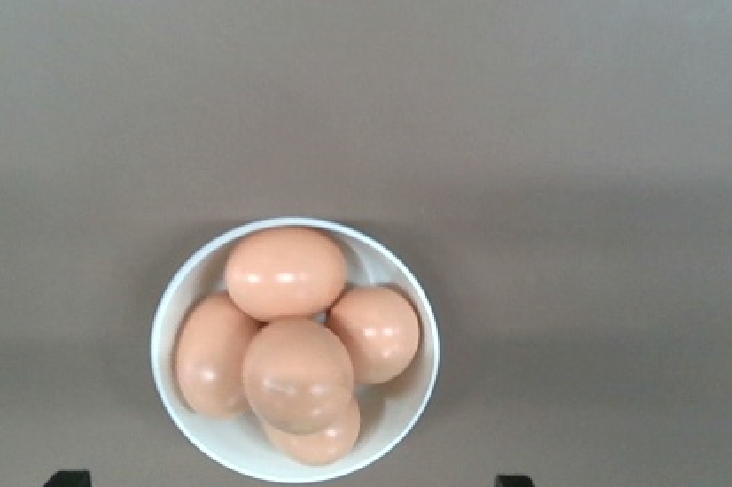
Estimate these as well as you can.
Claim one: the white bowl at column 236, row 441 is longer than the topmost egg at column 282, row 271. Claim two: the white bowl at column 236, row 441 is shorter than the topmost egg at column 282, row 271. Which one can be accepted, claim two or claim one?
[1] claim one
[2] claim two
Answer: 1
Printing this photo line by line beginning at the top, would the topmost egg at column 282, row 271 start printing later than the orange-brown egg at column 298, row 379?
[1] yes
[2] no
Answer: 2
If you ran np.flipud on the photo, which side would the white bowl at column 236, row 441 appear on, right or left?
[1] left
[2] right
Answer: 1
